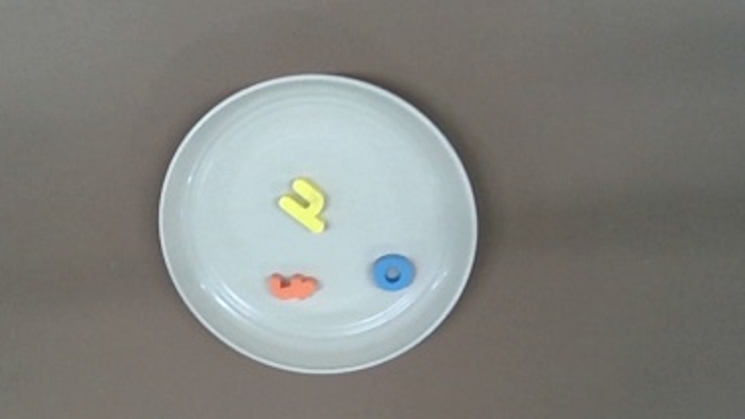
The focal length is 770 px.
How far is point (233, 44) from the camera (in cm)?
46.7
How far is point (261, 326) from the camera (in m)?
0.53
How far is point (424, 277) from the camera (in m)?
0.50
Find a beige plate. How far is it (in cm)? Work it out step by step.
Position in the image: (233, 288)
Edges: (159, 225), (477, 225)
Size in the image = 477 - 159 = 318 px
Actual size ≈ 19.8 cm
Distance = focal length · actual size / size in the image = 770 · 19.8 / 318 = 47.9 cm
